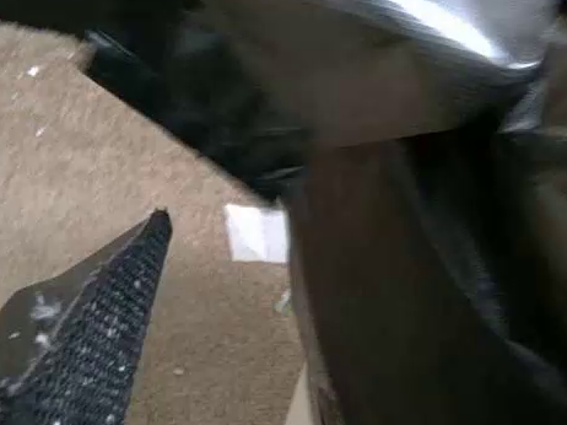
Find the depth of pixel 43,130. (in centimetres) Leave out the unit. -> 54.3
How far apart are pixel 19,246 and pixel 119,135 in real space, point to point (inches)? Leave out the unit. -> 5.0
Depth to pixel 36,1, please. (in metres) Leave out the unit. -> 0.593
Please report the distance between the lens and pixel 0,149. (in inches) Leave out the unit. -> 20.4
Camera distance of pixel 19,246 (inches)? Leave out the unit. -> 18.5
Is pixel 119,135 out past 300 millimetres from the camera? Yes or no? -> Yes.
